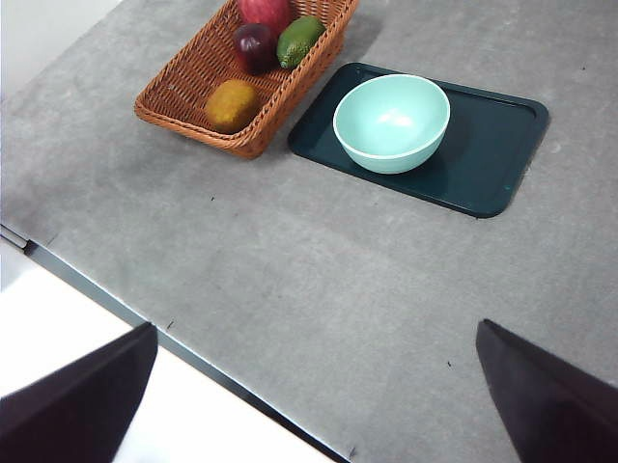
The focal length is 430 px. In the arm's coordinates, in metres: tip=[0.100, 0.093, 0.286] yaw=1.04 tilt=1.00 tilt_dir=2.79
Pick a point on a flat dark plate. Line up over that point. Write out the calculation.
Flat dark plate: at (492, 145)
Where the gripper would land: (407, 461)
Offset right in the picture ≈ 0.126 m
Offset up in the picture ≈ 0.300 m
Picture right, in the arm's axes = (cos(yaw), sin(yaw)) = (cos(1.04), sin(1.04)) = (0.506, 0.862)
Picture up, in the arm's axes = (-sin(yaw), cos(yaw)) = (-0.862, 0.506)
Move = offset right × picture right + offset up × picture up = 0.126 × (0.506, 0.862) + 0.300 × (-0.862, 0.506) = (-0.195, 0.260) m
Target = tip + move = (0.100, 0.093) + (-0.195, 0.260) = (-0.095, 0.353) m
Distance to move = √((-0.195)² + 0.260²) = 0.325 m
Lined up before the move (within 0.02 m)? 0.325 ≥ 0.02, so no
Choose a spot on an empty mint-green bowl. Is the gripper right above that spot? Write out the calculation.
Empty mint-green bowl: at (391, 120)
Where the gripper would land: (407, 461)
Offset right in the picture ≈ 0.023 m (as if seen from straight overhead; perspective puts the point's pixel left of the landing spot)
Offset up in the picture ≈ 0.348 m
Picture right, in the arm's axes = (cos(yaw), sin(yaw)) = (cos(1.04), sin(1.04)) = (0.506, 0.862)
Picture up, in the arm's axes = (-sin(yaw), cos(yaw)) = (-0.862, 0.506)
Move = offset right × picture right + offset up × picture up = 0.023 × (0.506, 0.862) + 0.348 × (-0.862, 0.506) = (-0.288, 0.196) m
Target = tip + move = (0.100, 0.093) + (-0.288, 0.196) = (-0.188, 0.289) m
Distance to move = √((-0.288)² + 0.196²) = 0.348 m
Lined up (within 0.02 m)? 0.348 ≥ 0.02, so no
